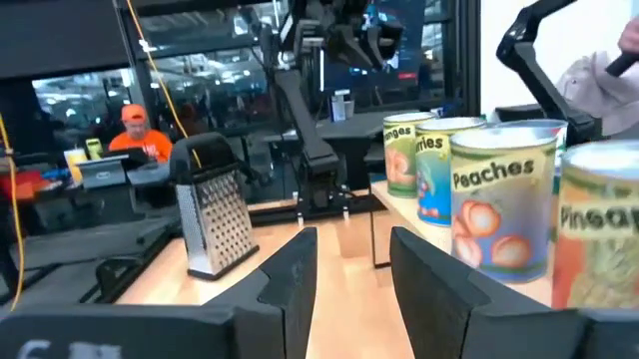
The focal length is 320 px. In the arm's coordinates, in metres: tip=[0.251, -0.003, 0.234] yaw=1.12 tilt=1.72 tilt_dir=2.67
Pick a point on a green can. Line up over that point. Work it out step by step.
Green can: at (400, 124)
Going straight down, the gripper lands: below the image
Gap right in the image ≈ 0.088 m
Gap up in the image ≈ 0.294 m
Image right, in the arm's axes = (cos(yaw), sin(yaw)) = (cos(1.12), sin(1.12)) = (0.436, 0.900)
Image up, in the arm's axes = (-sin(yaw), cos(yaw)) = (-0.900, 0.436)
Move = gap right * image right + gap up * image up = 0.088 * (0.436, 0.900) + 0.294 * (-0.900, 0.436) = (-0.226, 0.207) m
New position = tip + move = (0.251, -0.003) + (-0.226, 0.207) = (0.025, 0.204) m
Distance to move = sqrt((-0.226)^2 + 0.207^2) = 0.306 m
Lined up before the move (within 0.02 m)? 0.306 >= 0.02, so no
